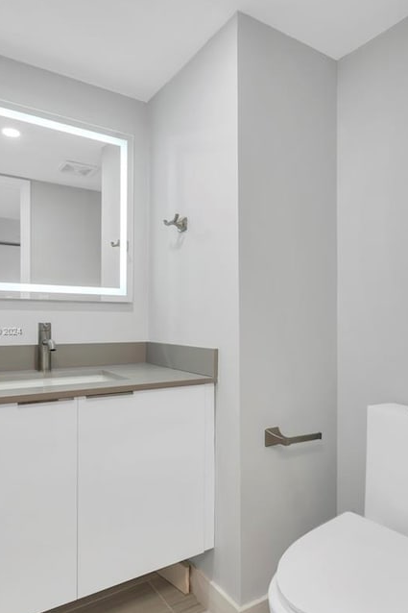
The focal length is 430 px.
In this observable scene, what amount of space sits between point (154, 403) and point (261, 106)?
1.17 metres

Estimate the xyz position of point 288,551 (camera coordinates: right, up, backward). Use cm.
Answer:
(25, -71, -121)

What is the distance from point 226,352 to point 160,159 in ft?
3.45

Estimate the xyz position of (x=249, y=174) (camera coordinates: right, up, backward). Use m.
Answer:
(0.17, 0.48, -1.61)

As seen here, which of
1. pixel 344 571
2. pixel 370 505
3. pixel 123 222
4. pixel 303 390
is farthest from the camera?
pixel 123 222

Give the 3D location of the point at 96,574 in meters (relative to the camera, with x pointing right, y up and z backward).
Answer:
(-0.37, -0.92, -1.43)

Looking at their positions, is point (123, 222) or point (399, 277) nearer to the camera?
point (399, 277)

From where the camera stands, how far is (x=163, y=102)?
6.96 feet

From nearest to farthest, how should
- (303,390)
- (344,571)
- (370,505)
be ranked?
1. (344,571)
2. (370,505)
3. (303,390)

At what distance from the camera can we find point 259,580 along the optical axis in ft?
5.12

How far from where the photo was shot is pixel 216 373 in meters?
1.68

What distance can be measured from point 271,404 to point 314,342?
337 mm

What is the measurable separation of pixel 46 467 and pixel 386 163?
1.66 m

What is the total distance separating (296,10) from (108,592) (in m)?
2.40

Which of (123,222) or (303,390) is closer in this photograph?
(303,390)

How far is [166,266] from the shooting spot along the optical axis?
205cm

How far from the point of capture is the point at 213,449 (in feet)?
5.54

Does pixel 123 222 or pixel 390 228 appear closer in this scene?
pixel 390 228

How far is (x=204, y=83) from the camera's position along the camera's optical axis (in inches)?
71.2

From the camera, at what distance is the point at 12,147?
6.38 ft

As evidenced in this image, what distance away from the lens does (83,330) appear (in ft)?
6.69

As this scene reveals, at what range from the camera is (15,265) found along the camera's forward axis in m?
1.91

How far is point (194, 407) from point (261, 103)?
3.86 ft
